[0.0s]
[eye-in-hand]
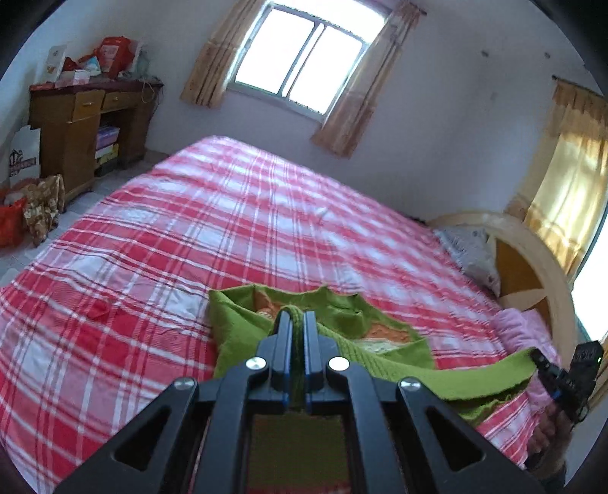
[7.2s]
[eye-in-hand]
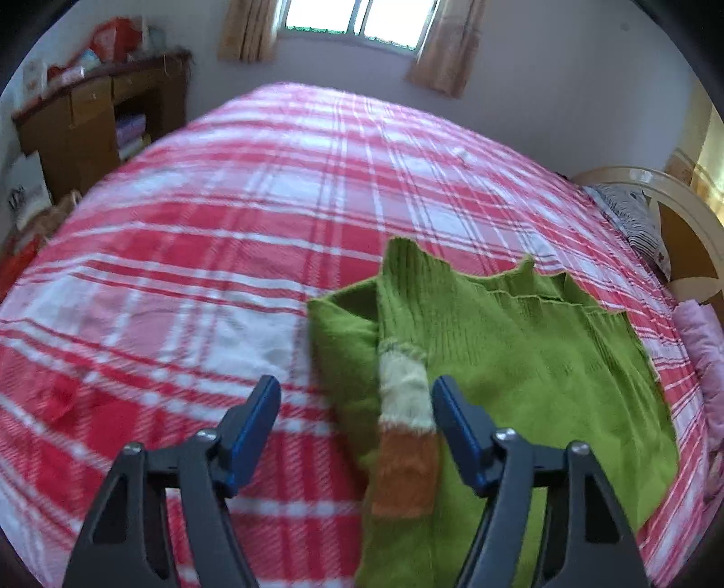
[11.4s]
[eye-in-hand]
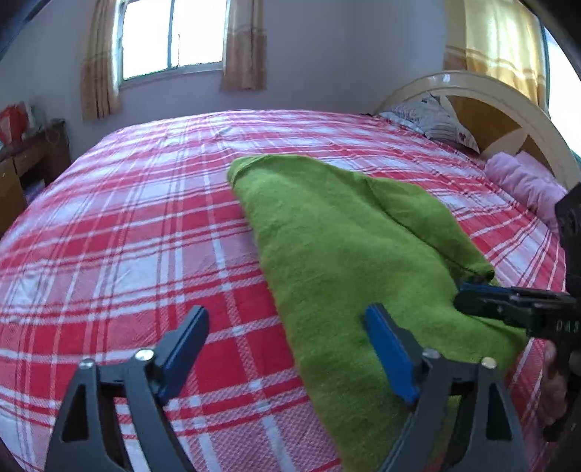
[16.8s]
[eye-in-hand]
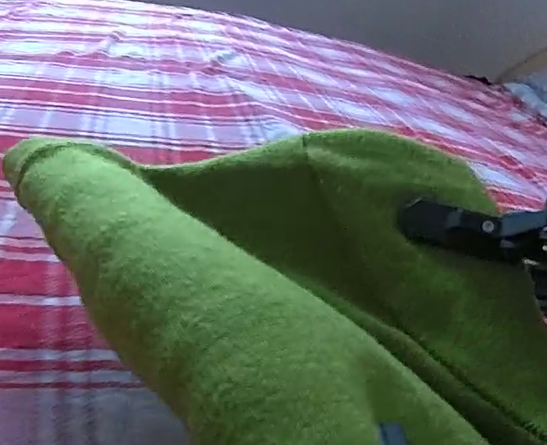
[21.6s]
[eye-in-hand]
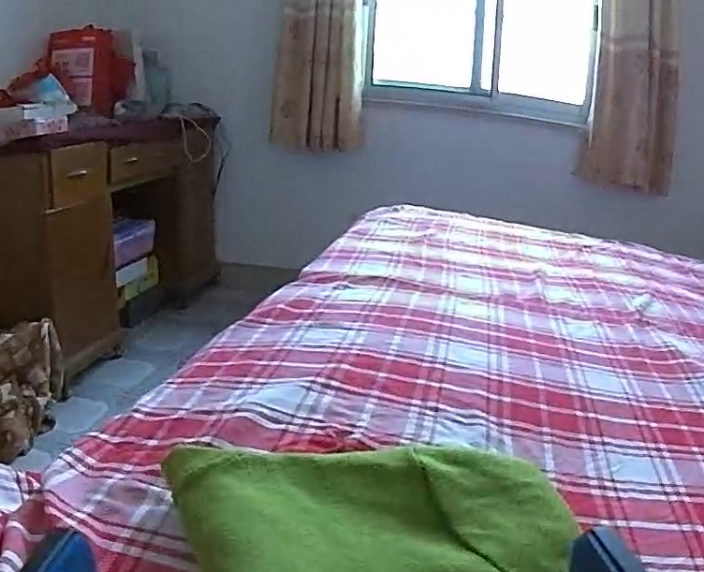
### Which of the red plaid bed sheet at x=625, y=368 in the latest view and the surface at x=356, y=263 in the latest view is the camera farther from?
The surface at x=356, y=263 in the latest view, it's more distant.

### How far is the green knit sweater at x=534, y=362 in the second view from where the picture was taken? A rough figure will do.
Depth: 16 cm.

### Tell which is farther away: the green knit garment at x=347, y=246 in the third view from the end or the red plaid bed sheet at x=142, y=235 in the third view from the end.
The red plaid bed sheet is farther.

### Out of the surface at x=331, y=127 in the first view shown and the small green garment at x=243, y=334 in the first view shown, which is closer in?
The small green garment at x=243, y=334 in the first view shown is closer.

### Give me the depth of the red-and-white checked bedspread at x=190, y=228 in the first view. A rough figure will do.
The red-and-white checked bedspread at x=190, y=228 in the first view sits about 40 cm away.

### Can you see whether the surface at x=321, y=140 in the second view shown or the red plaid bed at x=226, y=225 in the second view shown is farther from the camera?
It would be the surface at x=321, y=140 in the second view shown.

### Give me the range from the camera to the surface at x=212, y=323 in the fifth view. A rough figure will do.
I'd estimate 207 cm.

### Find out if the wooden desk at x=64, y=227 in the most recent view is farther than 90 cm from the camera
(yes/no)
Yes.

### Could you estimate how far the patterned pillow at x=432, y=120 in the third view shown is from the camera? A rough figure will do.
Roughly 90 cm from the viewpoint.

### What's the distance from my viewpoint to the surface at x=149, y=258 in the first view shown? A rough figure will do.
Its depth is about 30 cm.

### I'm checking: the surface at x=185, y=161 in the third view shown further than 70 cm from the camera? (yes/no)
No.

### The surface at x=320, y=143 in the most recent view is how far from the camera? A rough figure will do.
About 221 cm from the camera.

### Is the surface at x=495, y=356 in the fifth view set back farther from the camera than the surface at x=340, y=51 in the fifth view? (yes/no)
No.

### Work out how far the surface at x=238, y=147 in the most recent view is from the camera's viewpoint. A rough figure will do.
It's 235 cm away.

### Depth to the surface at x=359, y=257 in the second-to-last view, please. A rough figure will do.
It's about 22 cm away.

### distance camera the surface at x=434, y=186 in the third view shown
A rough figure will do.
Its depth is about 39 cm.

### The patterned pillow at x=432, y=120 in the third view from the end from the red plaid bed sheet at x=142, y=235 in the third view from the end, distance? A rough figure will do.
About 129 cm apart.

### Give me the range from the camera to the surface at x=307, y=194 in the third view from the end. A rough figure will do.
It's about 21 cm away.

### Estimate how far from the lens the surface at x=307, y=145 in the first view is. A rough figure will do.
188 cm from the camera.

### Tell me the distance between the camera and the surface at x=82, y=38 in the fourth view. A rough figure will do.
The depth is 72 cm.

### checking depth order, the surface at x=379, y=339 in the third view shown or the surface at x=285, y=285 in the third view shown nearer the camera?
I'd say the surface at x=379, y=339 in the third view shown.

